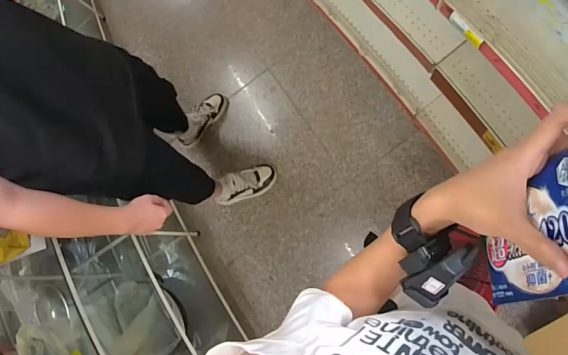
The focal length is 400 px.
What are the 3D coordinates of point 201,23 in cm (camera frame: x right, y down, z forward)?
(-40.6, -73.2, 177.0)

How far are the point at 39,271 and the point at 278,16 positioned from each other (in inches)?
57.60

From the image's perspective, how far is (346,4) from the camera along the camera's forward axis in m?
1.30

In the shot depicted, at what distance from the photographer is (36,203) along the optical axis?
1.883 ft

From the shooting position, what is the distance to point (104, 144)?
688 millimetres

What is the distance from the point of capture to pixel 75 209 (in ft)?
2.15

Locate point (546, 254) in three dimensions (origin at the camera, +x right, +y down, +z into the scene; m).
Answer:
(0.163, 0.057, 0.206)

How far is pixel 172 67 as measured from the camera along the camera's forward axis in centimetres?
172.0

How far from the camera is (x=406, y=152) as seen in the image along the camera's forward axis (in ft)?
4.57

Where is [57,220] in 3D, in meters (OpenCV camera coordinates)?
(-0.391, 0.092, 0.606)

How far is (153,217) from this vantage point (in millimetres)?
796

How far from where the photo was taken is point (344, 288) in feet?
1.22

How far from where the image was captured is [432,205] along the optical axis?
0.29m

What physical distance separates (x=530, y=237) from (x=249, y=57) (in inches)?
62.75
